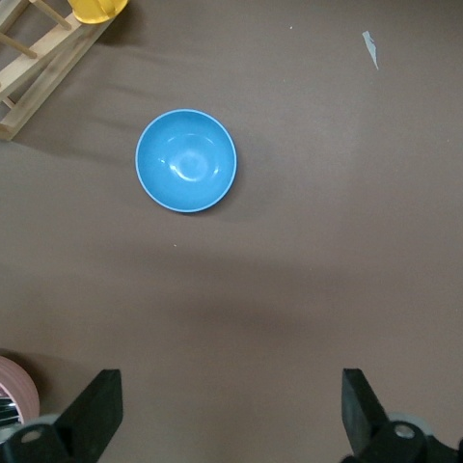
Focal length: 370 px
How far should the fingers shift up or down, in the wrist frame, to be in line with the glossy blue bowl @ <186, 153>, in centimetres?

up: 14.6

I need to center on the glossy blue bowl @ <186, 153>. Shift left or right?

left

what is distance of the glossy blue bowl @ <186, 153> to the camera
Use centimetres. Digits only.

53.2

